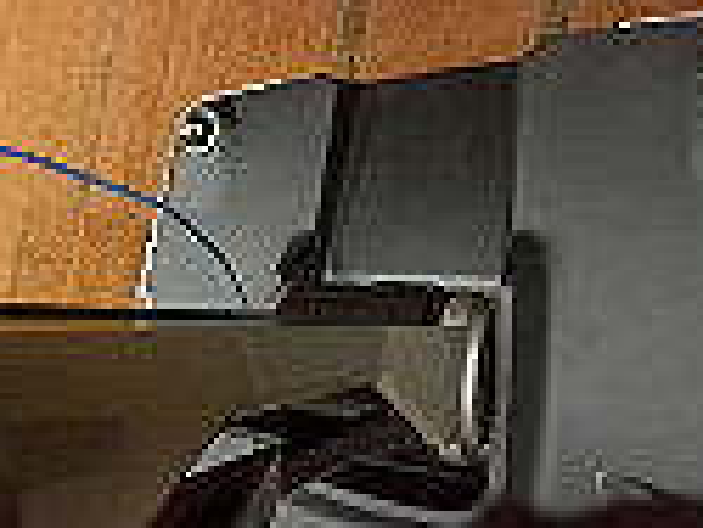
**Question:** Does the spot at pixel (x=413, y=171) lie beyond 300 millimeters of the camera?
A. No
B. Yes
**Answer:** B

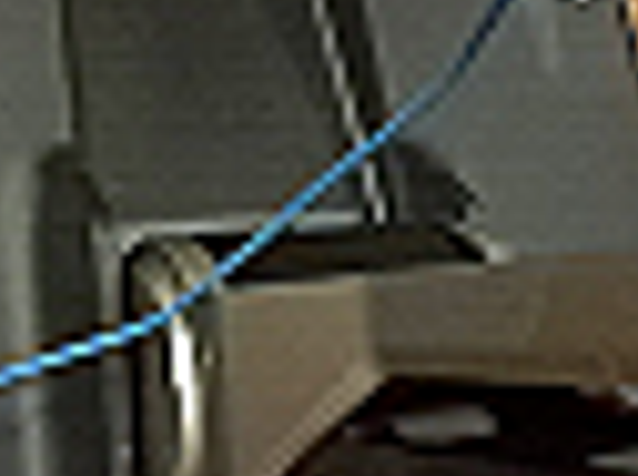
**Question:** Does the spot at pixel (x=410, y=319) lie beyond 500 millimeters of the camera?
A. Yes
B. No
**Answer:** B

